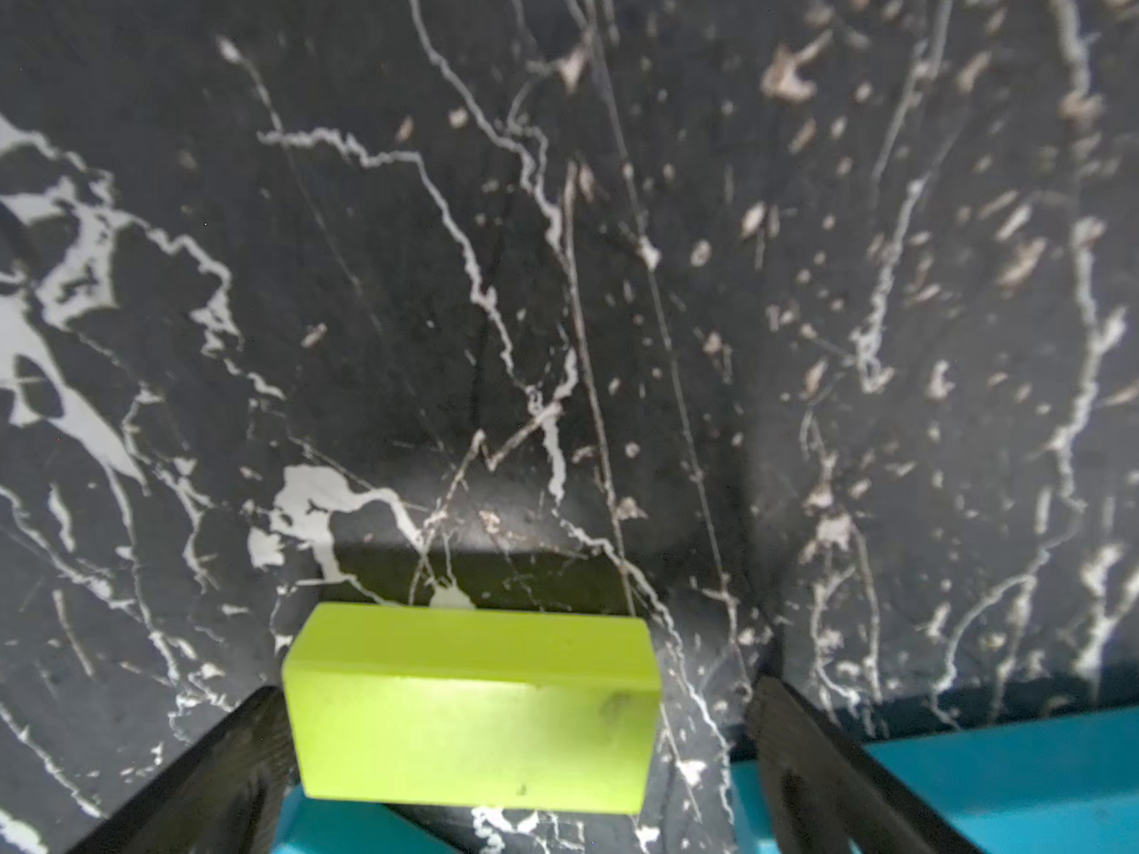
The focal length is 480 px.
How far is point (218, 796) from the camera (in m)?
0.07
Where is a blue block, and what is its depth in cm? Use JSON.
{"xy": [320, 825], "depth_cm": 9.8}
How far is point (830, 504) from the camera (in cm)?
8.0
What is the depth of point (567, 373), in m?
0.07
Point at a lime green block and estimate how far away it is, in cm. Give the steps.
Location: (445, 708)
Endpoints: (286, 699), (656, 717)
Size in the image = √((656 - 286)² + (717 - 699)²) = 370 px
Physical size ≈ 5.9 cm
Distance from the camera = focal length × physical size / size in the image = 480 × 5.9 / 370 = 7.7 cm
